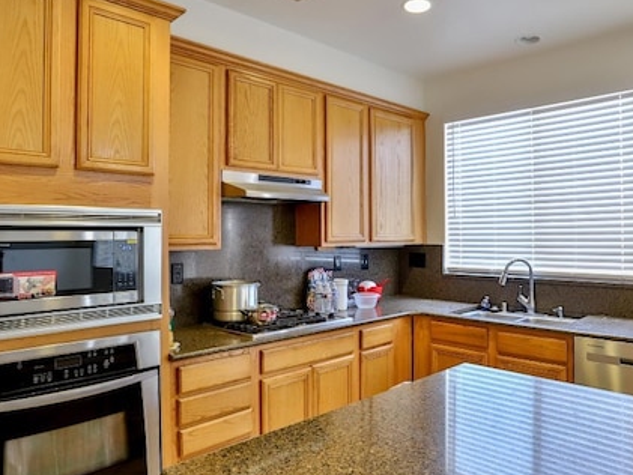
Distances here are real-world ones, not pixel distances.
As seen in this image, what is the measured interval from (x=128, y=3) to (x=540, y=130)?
108 inches

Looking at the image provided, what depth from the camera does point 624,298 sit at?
3131mm

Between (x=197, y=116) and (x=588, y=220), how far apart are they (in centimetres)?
256

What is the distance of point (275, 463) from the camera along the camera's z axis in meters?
1.15

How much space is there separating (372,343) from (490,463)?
84.0 inches

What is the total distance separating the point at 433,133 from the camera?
420cm

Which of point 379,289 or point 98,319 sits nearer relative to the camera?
point 98,319

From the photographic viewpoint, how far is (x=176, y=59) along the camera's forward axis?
2667 millimetres

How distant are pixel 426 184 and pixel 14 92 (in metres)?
3.06

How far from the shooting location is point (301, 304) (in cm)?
363

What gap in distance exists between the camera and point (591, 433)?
4.11 feet

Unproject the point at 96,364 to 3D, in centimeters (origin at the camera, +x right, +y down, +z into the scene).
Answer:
(-86, 50, 208)

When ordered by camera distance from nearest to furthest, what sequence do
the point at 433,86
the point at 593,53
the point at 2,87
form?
the point at 2,87
the point at 593,53
the point at 433,86

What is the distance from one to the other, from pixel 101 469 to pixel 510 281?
286cm

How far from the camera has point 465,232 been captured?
401cm

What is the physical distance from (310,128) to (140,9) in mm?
1310

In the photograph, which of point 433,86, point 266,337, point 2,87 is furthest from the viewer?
point 433,86

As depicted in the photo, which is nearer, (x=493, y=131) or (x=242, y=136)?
(x=242, y=136)

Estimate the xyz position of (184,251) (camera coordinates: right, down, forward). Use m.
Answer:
(-0.76, 0.08, 3.01)

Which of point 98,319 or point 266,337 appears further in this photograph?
point 266,337

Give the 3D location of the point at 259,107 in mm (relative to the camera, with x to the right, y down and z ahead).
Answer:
(-332, -768, 3046)

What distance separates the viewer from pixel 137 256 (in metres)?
2.21

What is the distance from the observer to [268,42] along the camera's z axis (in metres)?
3.26
